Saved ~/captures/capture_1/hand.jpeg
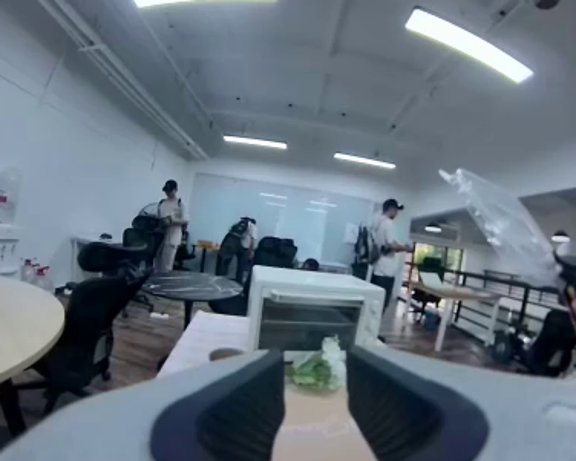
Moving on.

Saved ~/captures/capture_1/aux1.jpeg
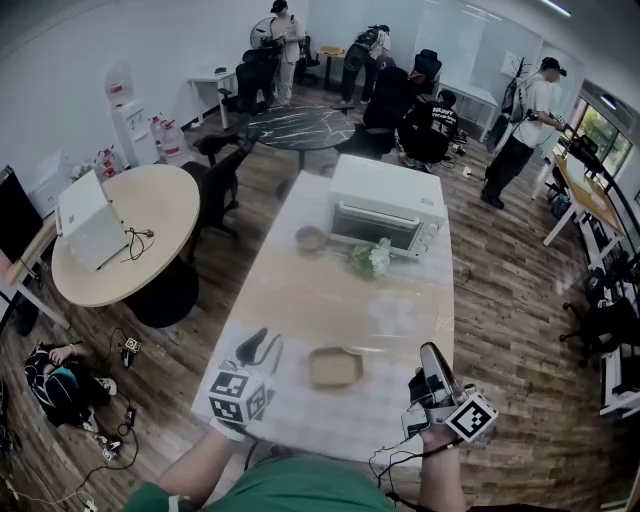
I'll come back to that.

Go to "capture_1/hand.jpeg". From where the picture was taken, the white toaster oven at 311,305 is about 0.67 m away.
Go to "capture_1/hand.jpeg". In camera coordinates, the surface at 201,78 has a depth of 3.62 m.
